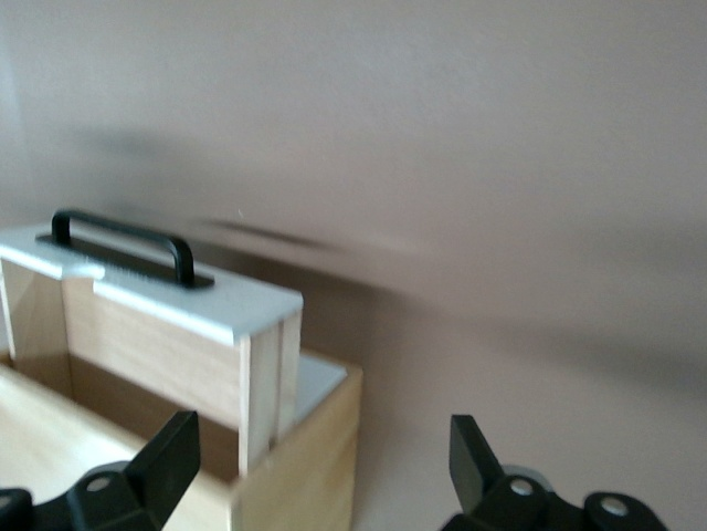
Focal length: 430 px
**Question:** Relative to the camera, is the spot at (241, 256) nearer than the spot at (392, 190)? Reply YES or NO.
**Answer:** NO.

**Question:** Measure the spot at (616, 37) to the spot at (1, 393), straight line.
**Answer:** 0.611 m

**Question:** is the spot at (616, 37) behind the spot at (23, 409) depth-wise
Reply YES or NO.
**Answer:** NO.

**Question:** Is the spot at (246, 449) further back in the scene than the spot at (248, 188)? Reply YES or NO.
**Answer:** NO.

**Question:** How far is the spot at (1, 393) from me, looking through this camera?
**Answer:** Looks like 0.414 m.

**Question:** distance from the spot at (241, 256) to the spot at (246, 449)?
**Answer:** I get 0.247 m.

